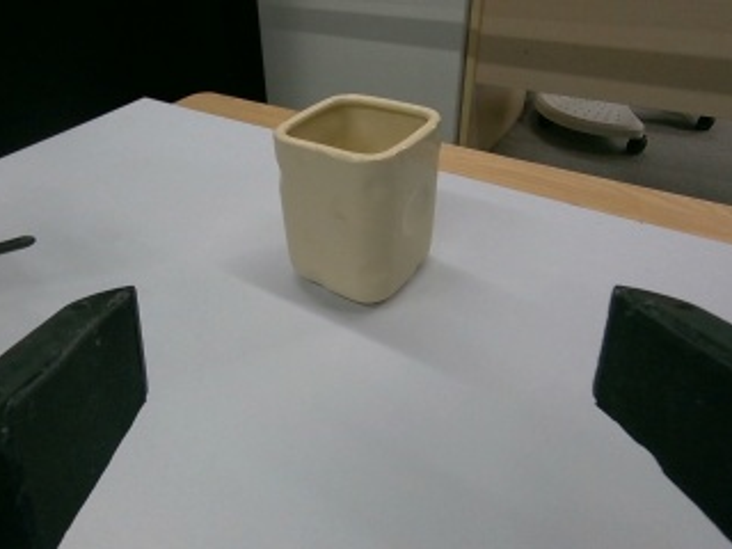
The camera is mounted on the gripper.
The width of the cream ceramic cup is 93 millimetres.
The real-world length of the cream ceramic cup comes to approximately 133 millimetres.
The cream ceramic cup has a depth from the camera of 269 millimetres.
